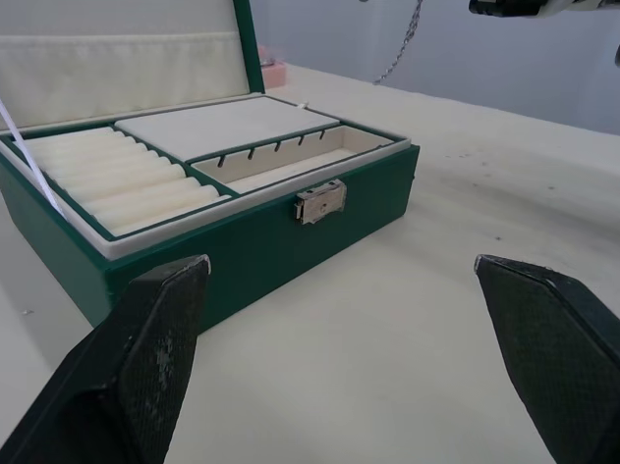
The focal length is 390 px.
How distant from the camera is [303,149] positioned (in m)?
0.282

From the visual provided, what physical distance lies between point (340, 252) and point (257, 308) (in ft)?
0.249

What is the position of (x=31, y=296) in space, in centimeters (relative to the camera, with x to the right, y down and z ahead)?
(-14.3, 3.3, 19.7)

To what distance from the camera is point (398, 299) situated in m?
0.218

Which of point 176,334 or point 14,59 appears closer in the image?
point 176,334

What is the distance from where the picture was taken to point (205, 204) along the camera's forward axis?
0.184 meters

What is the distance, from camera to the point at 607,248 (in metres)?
0.284

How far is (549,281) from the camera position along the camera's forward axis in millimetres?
73

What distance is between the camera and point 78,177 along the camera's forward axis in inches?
7.78

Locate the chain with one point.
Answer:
(400,49)

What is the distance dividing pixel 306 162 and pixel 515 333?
8.65 inches

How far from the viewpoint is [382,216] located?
0.927 ft

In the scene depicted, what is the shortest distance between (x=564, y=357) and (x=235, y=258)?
0.142 m

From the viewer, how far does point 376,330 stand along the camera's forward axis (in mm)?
196

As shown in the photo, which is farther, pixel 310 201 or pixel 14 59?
pixel 14 59

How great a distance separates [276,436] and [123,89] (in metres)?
0.282

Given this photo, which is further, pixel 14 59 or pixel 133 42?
pixel 133 42

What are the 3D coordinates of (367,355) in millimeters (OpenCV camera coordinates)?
(27, 58, 182)
